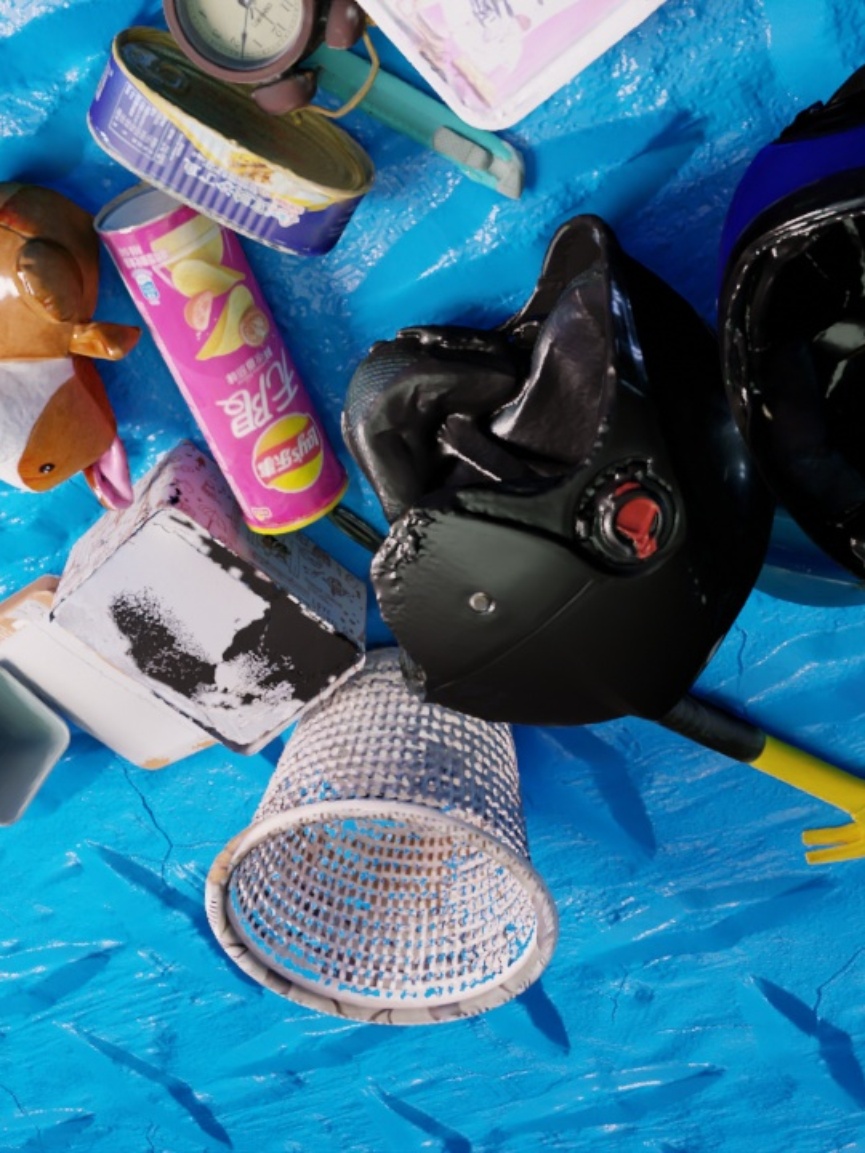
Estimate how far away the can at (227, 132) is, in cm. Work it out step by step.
Edges: (100, 79), (352, 213)
Physical size across the line of sight ≈ 15.0 cm
Apparent size = sqrt((352 - 100)^2 + (213 - 79)^2) = 285 px
Focal length ≈ 1470 px
Distance from the camera = focal length * physical size / apparent size = 1470 * 15.0 / 285 = 77.4 cm
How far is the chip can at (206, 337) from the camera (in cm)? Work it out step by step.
Edges: (141, 185), (315, 521)
Physical size across the line of sight ≈ 22.0 cm
Apparent size = sqrt((315 - 141)^2 + (521 - 185)^2) = 378 px
Distance from the camera = focal length * physical size / apparent size = 1470 * 22.0 / 378 = 85.6 cm
